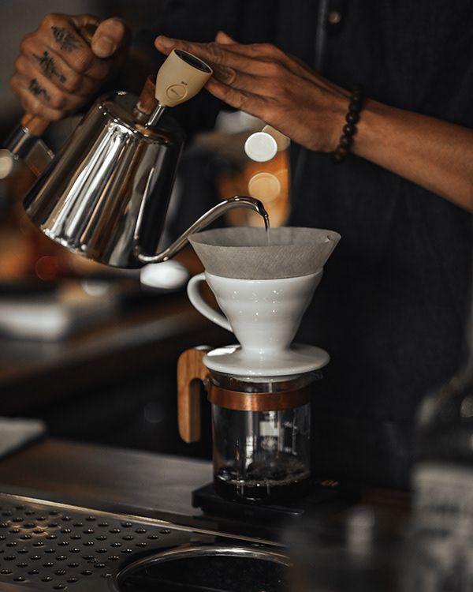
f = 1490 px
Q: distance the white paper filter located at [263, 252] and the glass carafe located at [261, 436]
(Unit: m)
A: 0.18
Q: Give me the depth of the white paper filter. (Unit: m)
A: 1.30
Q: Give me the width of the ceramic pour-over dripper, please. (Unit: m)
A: 0.11
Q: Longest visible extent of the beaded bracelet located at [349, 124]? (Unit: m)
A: 0.08
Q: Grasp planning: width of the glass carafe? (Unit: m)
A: 0.09
